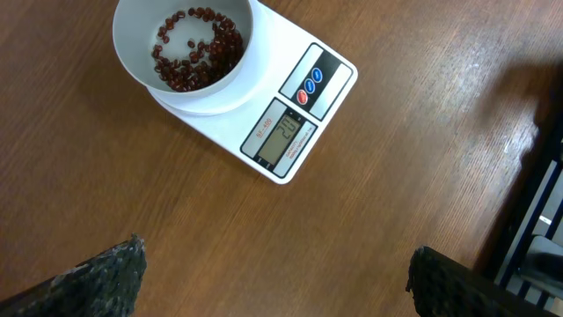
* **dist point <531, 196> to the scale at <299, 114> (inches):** 10.2
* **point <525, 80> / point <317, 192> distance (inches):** 10.8
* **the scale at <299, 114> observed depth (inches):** 11.9
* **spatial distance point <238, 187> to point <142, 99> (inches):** 5.9
